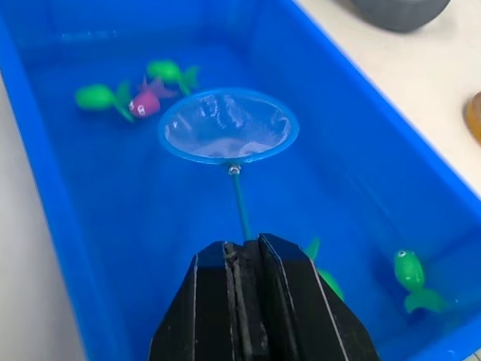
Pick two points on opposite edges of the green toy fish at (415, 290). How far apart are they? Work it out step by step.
Actual size ≈ 3.4 cm
Opposite edges: (394, 256), (427, 309)
Size in the image = √((427 - 394)² + (309 - 256)²) = 62 px
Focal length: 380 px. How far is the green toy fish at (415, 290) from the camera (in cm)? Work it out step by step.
Depth = focal length · actual size / size in the image = 380 · 3.4 / 62 = 20.8 cm
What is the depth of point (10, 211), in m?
0.220
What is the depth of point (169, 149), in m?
0.201
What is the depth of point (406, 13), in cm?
42.7
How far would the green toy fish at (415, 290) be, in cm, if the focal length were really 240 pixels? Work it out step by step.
Depth = focal length · actual size / size in the image = 240 · 3.4 / 62 = 13.2 cm
